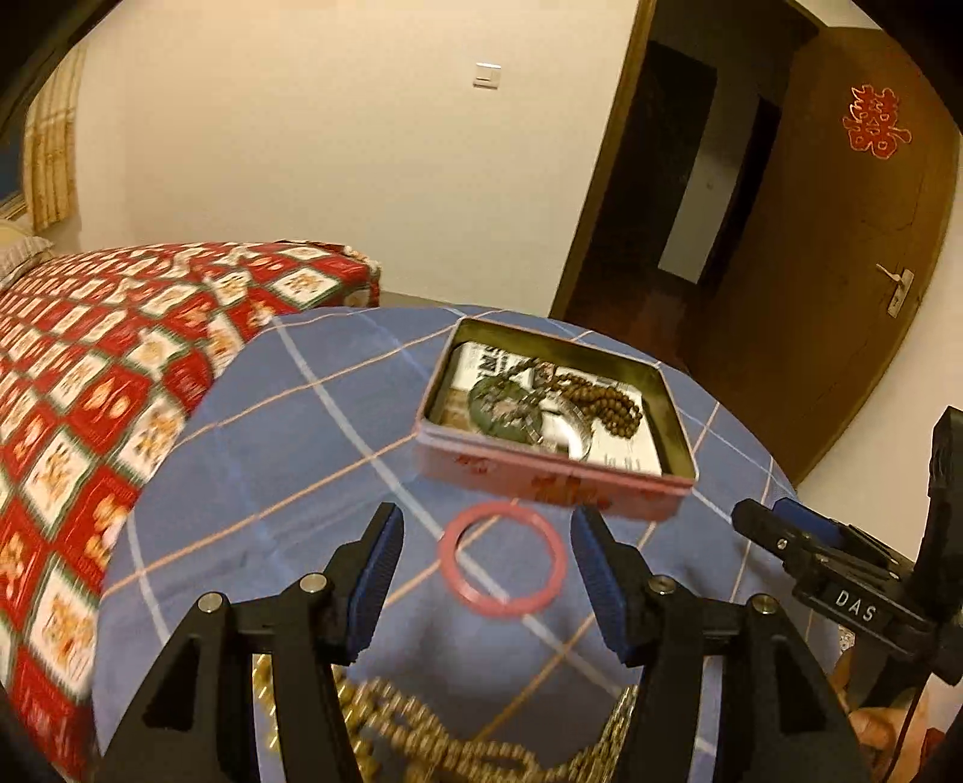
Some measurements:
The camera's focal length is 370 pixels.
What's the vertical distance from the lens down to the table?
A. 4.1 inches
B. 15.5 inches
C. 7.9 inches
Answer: C
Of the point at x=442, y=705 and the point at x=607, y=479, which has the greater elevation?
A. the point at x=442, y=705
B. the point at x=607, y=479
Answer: B
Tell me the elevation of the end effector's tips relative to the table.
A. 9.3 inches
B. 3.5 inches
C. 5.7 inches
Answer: B
